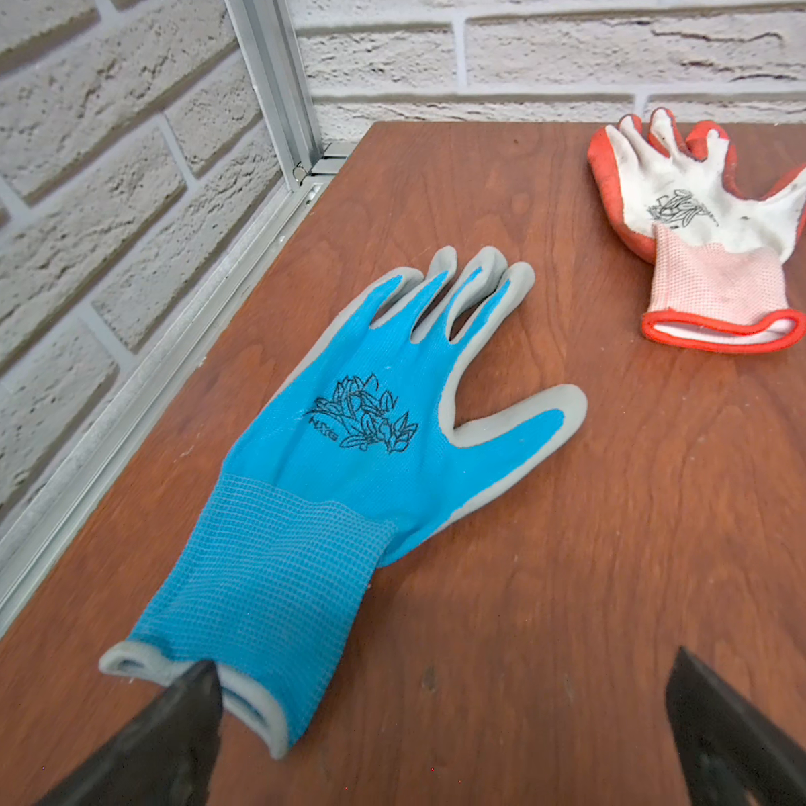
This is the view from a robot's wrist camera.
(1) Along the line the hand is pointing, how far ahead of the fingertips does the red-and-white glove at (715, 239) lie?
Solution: 19.3cm ahead.
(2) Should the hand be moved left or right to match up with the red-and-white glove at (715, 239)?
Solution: I'd say right.
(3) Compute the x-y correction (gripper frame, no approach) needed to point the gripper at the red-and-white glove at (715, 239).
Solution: You'd move 14.6cm right and 5.8cm up.
